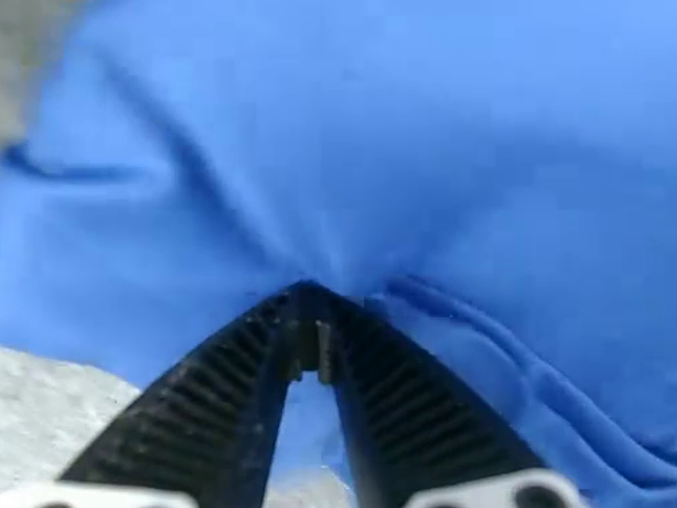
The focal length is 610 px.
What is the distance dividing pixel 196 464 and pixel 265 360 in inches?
0.96

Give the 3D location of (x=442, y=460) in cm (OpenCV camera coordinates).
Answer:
(1.5, 2.9, 8.8)

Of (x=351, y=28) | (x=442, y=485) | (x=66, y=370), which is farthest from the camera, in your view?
(x=66, y=370)

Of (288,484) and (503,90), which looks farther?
(288,484)

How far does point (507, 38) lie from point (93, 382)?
15.0cm

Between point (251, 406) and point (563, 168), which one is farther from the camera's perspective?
point (563, 168)

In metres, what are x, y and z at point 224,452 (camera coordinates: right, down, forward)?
(-0.016, 0.028, 0.090)

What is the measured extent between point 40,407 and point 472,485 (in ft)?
0.527

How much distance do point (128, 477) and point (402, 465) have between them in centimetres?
3.7

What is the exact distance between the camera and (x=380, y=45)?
11.1 cm

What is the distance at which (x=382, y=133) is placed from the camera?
0.120 m

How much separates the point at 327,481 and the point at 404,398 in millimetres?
111

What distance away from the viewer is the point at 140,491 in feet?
0.270

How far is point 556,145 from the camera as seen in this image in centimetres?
11.8

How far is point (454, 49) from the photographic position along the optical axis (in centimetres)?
11.0

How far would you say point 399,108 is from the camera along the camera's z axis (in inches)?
4.61

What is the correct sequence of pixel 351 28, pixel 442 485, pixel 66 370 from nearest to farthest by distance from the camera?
1. pixel 442 485
2. pixel 351 28
3. pixel 66 370

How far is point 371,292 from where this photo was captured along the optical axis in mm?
143

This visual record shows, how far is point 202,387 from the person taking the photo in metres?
0.102

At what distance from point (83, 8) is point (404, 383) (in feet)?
0.301

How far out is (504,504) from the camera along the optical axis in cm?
7.7

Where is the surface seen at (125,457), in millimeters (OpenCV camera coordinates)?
(-30, 28, 88)

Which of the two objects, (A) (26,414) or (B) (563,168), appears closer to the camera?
(B) (563,168)
